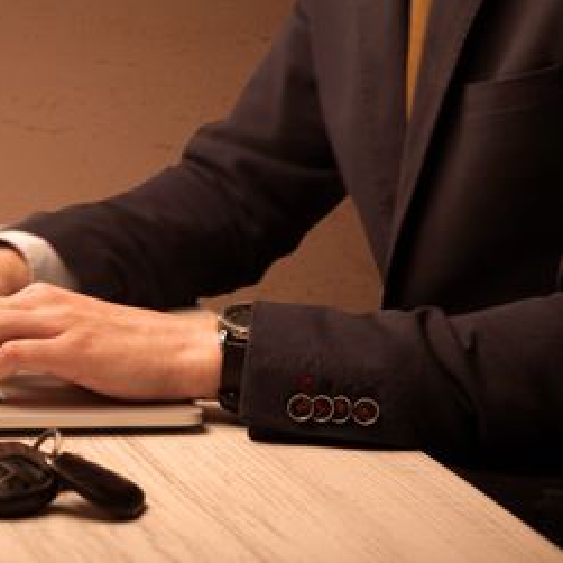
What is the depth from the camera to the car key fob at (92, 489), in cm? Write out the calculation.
Edge pixels: (53, 457), (143, 512)
True size across the line of sight ≈ 5.0 cm
Apparent size = √((143 - 53)² + (512 - 457)²) = 105 px
Focal length ≈ 2680 px
Depth = focal length · true size / apparent size = 2680 · 5.0 / 105 = 127.6 cm
